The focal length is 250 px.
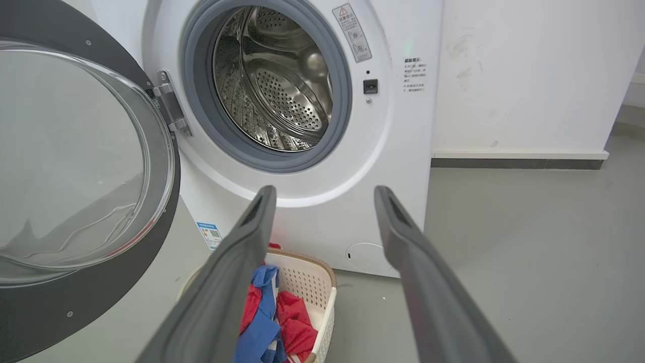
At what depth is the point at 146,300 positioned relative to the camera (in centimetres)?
69.4

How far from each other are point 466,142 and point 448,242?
45.3 centimetres

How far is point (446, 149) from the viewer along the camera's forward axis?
39.25 inches

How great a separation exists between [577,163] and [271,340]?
46.30 inches

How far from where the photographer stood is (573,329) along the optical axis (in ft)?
1.551

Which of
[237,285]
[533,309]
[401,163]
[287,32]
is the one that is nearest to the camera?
[237,285]

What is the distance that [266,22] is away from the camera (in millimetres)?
732

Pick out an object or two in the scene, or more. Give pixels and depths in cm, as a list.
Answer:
- white wall [529, 76]: 78.7 cm
- dark skirting strip [514, 163]: 94.2 cm

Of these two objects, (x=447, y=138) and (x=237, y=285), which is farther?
(x=447, y=138)

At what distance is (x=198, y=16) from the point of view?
0.420m

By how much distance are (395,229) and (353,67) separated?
362 mm

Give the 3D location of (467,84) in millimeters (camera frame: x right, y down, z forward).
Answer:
(514, -326, 857)

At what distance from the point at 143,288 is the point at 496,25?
52.77 inches

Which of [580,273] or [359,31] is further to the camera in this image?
[580,273]

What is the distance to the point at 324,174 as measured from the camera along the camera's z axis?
20.40 inches

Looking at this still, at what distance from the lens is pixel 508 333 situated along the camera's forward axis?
49.3 cm

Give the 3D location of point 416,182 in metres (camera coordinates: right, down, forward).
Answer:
(0.172, 0.008, 0.447)

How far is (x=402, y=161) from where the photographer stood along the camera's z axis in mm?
432
